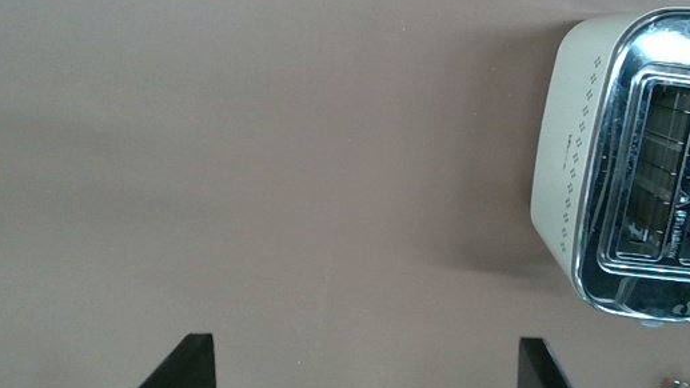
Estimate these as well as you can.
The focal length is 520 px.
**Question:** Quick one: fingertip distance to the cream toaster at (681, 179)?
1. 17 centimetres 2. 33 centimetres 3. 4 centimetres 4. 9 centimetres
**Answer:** 2

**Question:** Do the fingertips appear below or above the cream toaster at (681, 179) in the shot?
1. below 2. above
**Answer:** 1

